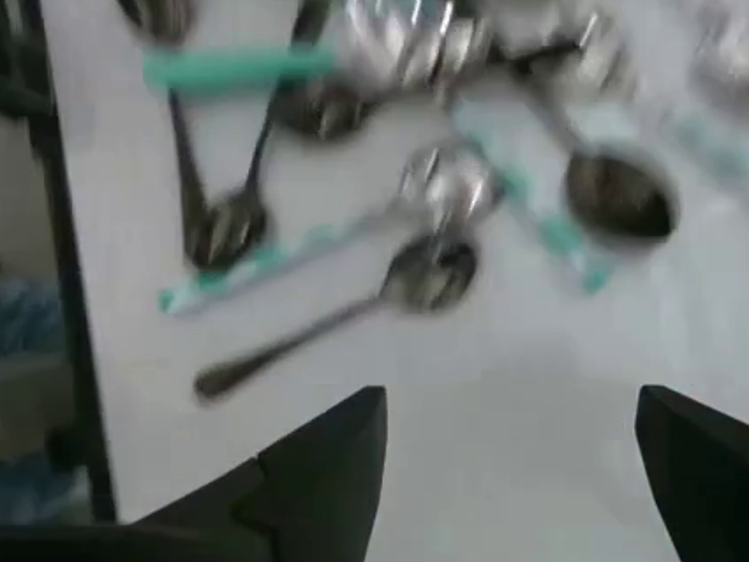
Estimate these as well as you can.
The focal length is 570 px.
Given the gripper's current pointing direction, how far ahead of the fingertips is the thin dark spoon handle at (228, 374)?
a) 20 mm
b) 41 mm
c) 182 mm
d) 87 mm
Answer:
c)
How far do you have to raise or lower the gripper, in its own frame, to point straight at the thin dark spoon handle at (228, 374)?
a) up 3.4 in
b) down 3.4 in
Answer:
b)
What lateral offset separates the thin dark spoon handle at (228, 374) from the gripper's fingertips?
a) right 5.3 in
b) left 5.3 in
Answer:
b)
